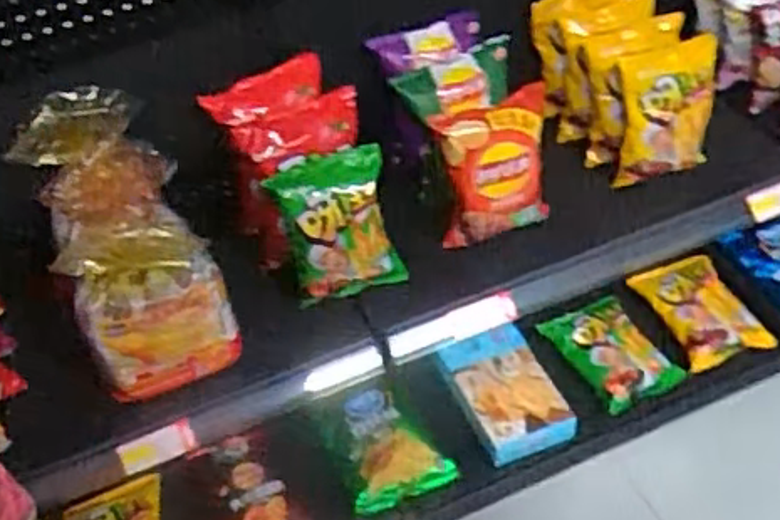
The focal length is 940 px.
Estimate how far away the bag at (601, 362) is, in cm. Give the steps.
Endpoints: (536, 326), (685, 378)
Real size ≈ 24.0 cm
Size in the image = √((685 - 536)² + (378 - 326)²) = 158 px
Depth = focal length · real size / size in the image = 940 · 24.0 / 158 = 142.8 cm
